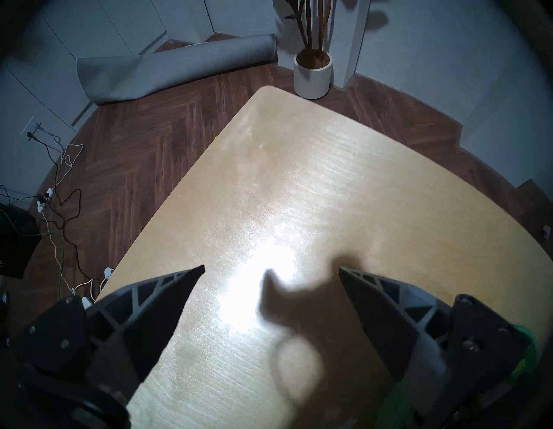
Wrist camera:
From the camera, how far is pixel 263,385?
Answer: around 0.217 metres
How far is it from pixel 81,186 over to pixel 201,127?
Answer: around 0.953 metres
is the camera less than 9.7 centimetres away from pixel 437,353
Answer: yes
